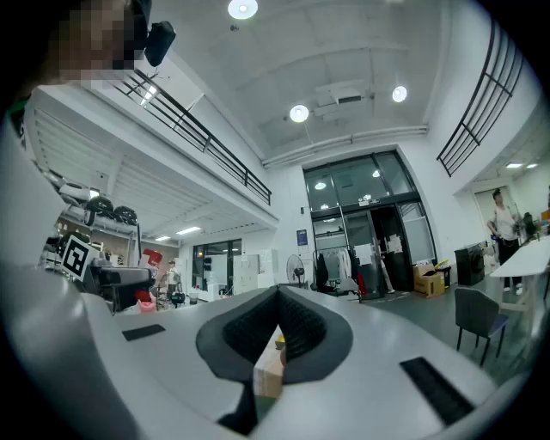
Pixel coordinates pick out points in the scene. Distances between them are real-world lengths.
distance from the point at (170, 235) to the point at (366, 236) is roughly 5.88 metres
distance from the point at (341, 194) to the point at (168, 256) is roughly 7.16 metres
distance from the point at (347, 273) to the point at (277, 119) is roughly 4.73 metres
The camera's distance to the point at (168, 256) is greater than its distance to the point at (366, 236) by 1.50 metres.
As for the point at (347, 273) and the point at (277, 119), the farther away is the point at (277, 119).
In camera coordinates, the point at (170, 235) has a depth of 3.48 metres.
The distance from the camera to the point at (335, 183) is 3.77 metres.
